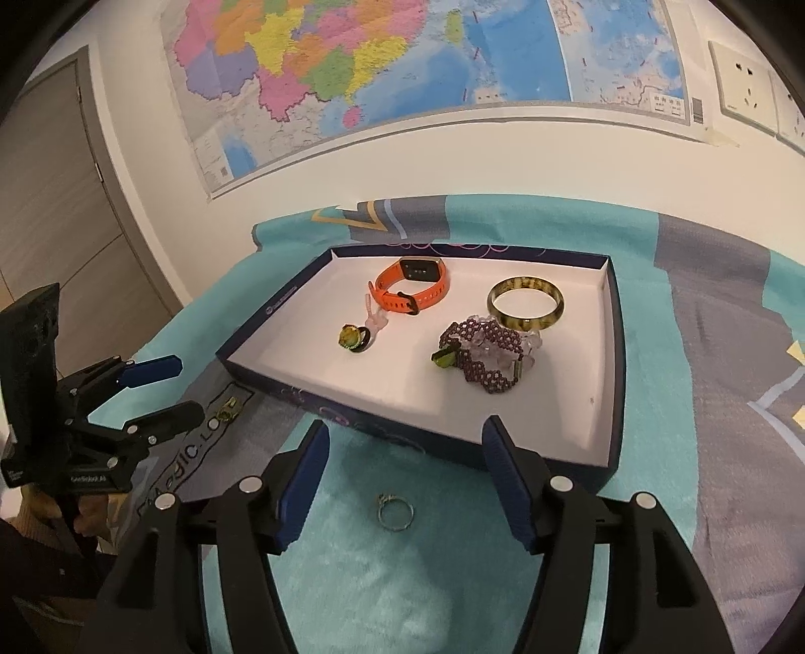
### To grasp the orange watch, what opening width is needed? [meters] Number only.
0.069

